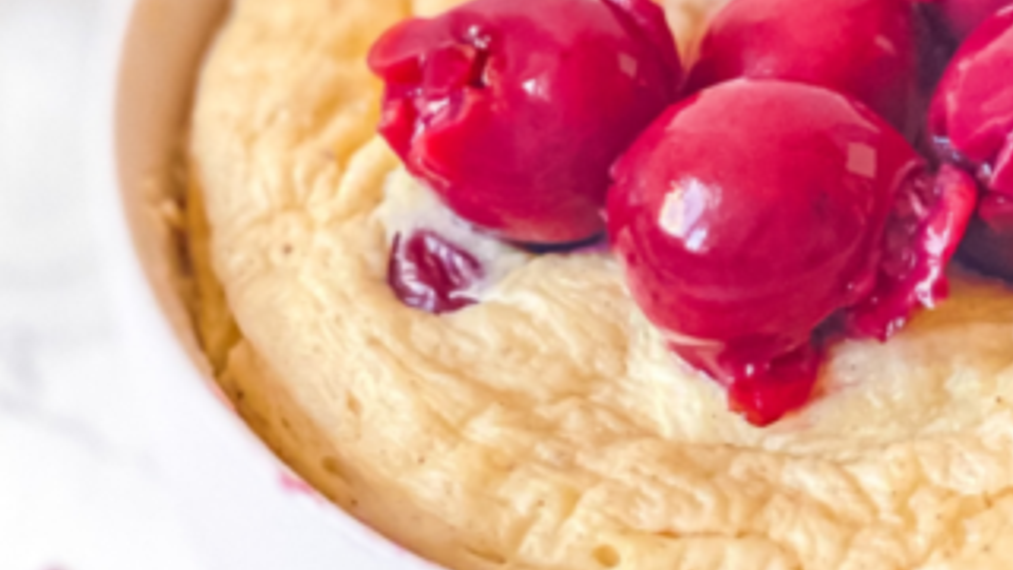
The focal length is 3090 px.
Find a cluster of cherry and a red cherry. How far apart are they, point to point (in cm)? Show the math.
Cluster of cherry: at (834, 80), depth ≈ 22.7 cm
Red cherry: at (780, 226), depth ≈ 21.3 cm
Gap across the image ≈ 1.1 cm
Depth gap = 22.7 − 21.3 = 1.4 cm
Distance = √(gap across the image² + depth gap²) = √(1.1² + 1.4²) = 1.8 cm
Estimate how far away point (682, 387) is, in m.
0.229
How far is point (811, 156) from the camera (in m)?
0.214
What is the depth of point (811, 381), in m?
0.227
